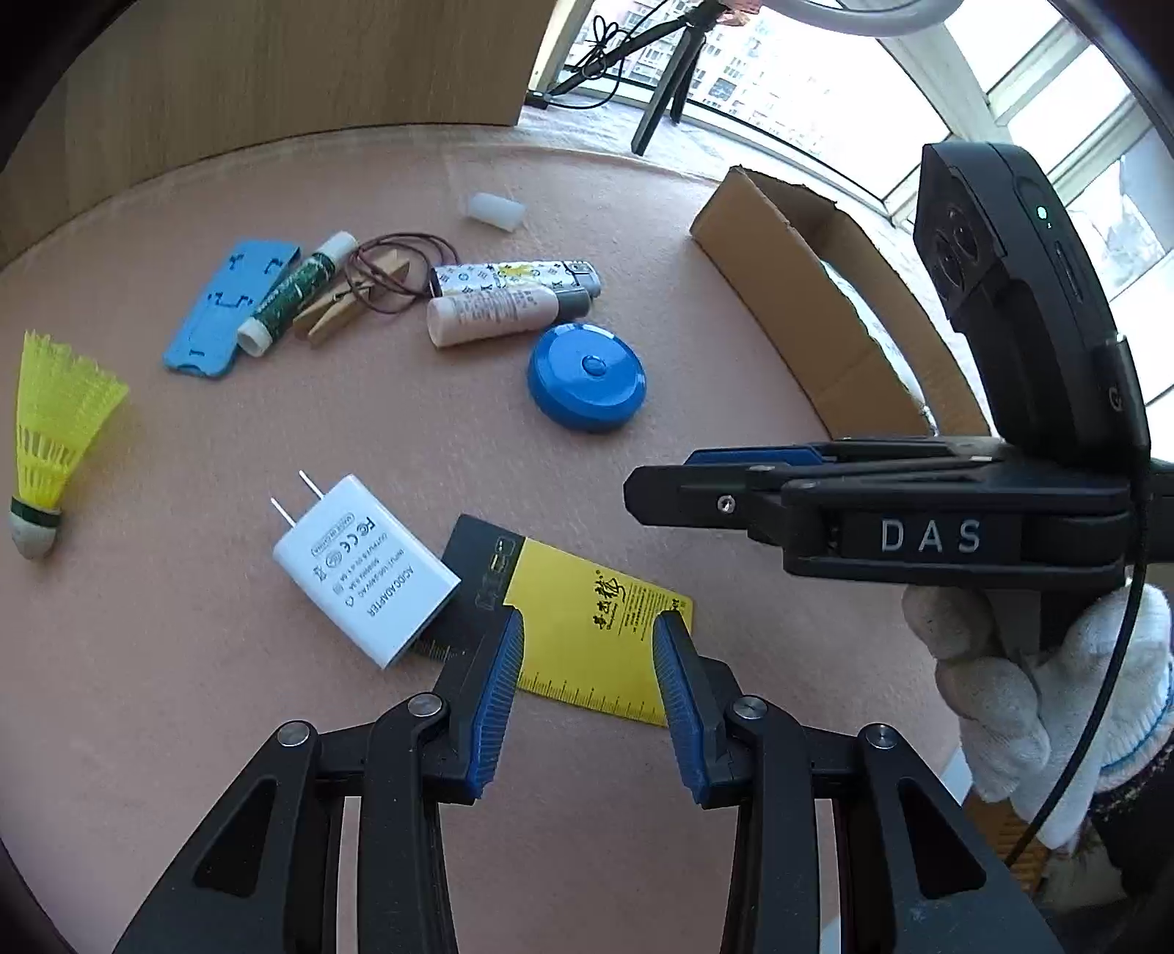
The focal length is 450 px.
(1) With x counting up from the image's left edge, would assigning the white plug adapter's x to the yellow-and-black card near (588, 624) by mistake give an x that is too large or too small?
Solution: Too small
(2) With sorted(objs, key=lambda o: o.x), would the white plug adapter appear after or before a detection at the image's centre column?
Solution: Before
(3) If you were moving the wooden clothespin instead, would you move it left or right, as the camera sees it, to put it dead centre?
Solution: Right
